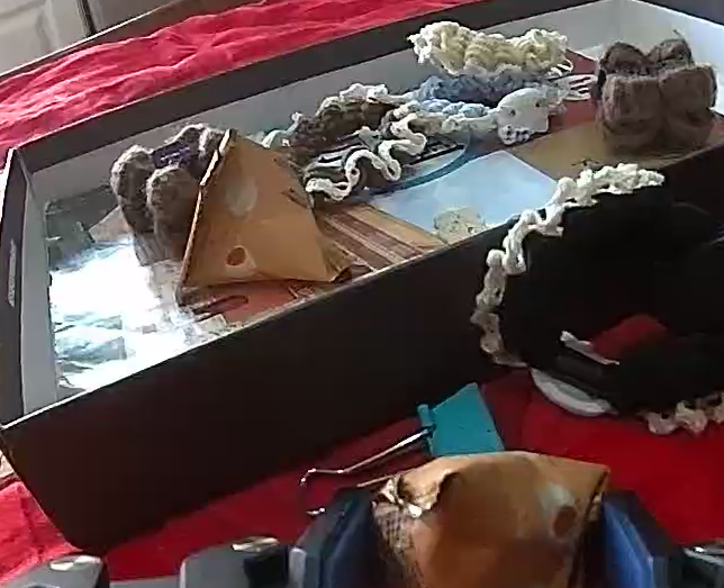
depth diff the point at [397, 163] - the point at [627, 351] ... 12.1 centimeters
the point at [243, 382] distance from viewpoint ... 18.3 centimeters
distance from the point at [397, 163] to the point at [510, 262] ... 13.1 centimeters
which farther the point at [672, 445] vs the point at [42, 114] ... The point at [42, 114]
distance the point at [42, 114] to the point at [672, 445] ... 44.5 centimeters
